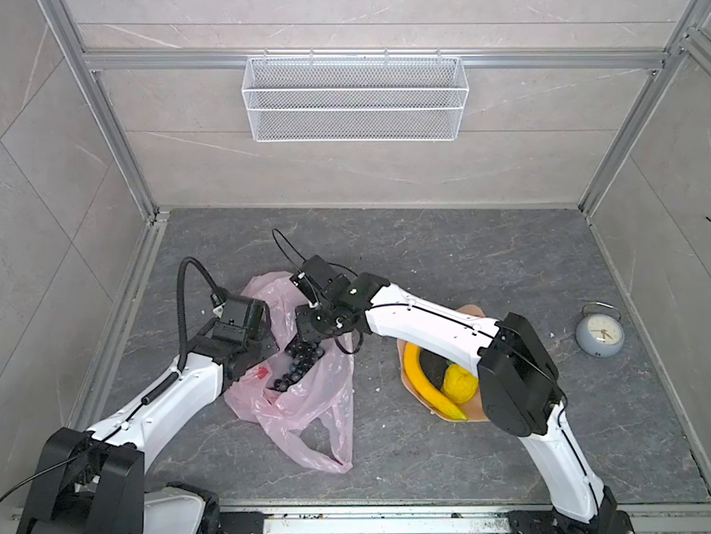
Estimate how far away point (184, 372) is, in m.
0.571
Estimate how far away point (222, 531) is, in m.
0.749
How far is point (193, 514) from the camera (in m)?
0.628
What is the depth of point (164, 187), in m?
1.218
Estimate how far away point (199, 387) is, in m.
0.566
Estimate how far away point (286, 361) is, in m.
0.938
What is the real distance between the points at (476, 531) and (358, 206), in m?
0.770
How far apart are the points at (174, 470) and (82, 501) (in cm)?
39.9
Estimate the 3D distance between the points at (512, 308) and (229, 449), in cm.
65.9
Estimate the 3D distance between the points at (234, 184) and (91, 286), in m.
0.416
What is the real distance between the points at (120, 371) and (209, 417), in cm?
22.4
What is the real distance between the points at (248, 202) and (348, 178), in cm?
28.7
